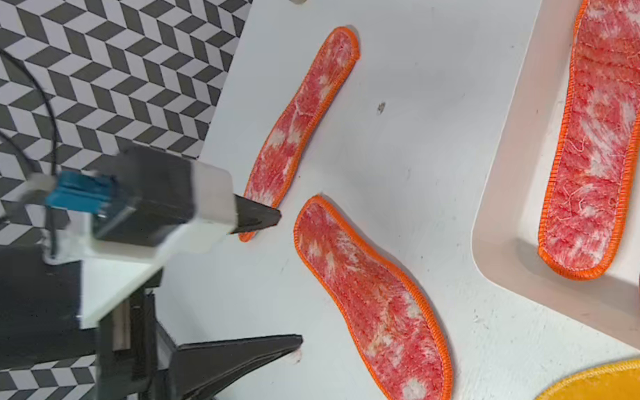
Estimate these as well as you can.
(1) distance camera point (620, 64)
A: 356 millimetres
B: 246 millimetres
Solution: B: 246 millimetres
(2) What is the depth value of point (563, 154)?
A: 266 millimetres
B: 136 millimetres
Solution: A: 266 millimetres
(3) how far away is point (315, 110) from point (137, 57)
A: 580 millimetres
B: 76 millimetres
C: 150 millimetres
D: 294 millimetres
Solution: D: 294 millimetres
